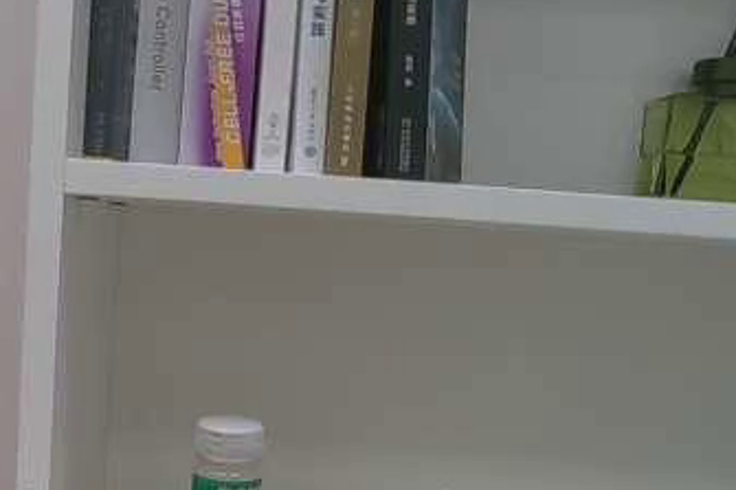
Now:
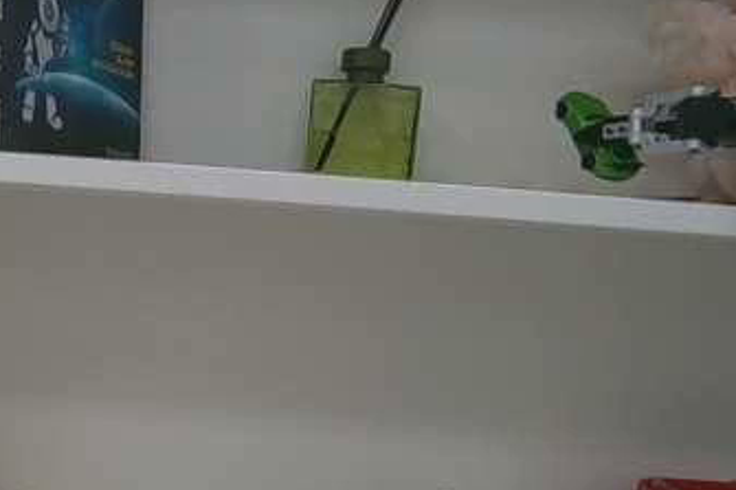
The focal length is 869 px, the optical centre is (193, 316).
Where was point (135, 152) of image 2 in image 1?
[462, 178]
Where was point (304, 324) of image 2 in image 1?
[630, 366]
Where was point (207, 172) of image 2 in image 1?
[702, 208]
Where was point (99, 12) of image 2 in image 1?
[448, 17]
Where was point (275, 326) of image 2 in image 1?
[598, 369]
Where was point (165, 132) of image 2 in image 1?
[478, 157]
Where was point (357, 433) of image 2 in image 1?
[684, 487]
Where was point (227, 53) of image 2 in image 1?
[553, 64]
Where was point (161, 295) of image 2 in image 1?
[470, 335]
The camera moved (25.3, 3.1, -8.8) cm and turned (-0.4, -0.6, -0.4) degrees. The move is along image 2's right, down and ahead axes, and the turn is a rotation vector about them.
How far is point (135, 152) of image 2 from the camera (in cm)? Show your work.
Same point in image 1: (462, 178)
Lens distortion: small
Corrected for the turn = (462, 178) rotated by (0.4, 0.6, 0.4) degrees = (473, 173)
Parallax in x = 473 - 135 = 338 px
Pixels from centre = 473 - 193 = 280 px
Depth = (focal length * move right - pixels from centre * move ahead) / parallax = (869 * 25.3 - 280 * (-8.8)) / 338 = (21985.7 - (-2464)) / 338 = 24449.7 / 338 = 72.3 cm
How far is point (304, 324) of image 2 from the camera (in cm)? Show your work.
Same point in image 1: (630, 366)
Lens distortion: small
Corrected for the turn = (630, 366) rotated by (0.4, 0.6, 0.4) degrees = (641, 363)
Parallax in x = 641 - 304 = 337 px
Pixels from centre = 641 - 193 = 448 px
Depth = (focal length * move right - pixels from centre * move ahead) / parallax = (869 * 25.3 - 448 * (-8.8)) / 337 = (21985.7 - (-3942.4)) / 337 = 25928.1 / 337 = 76.9 cm
